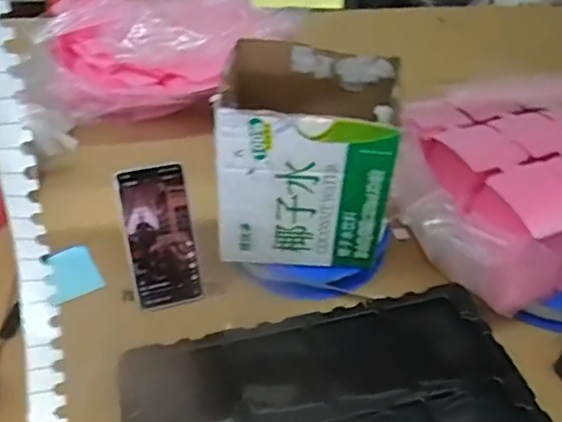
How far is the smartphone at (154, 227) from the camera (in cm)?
67.7
